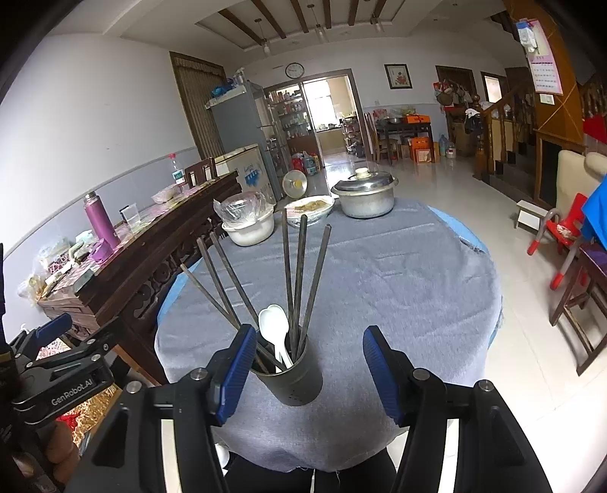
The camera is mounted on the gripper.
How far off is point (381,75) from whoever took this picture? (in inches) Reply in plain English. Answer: 129.7 inches or so.
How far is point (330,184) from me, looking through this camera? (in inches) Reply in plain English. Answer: It's roughly 134.4 inches from the lens.
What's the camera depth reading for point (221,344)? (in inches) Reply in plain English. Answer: Approximately 16.4 inches.
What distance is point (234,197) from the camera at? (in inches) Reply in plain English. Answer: Somewhere near 28.4 inches.
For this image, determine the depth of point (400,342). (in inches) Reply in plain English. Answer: 13.0 inches or so.
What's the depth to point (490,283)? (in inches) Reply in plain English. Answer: The camera is 14.1 inches from point (490,283).
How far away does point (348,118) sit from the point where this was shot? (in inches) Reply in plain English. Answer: Maybe 166.2 inches.
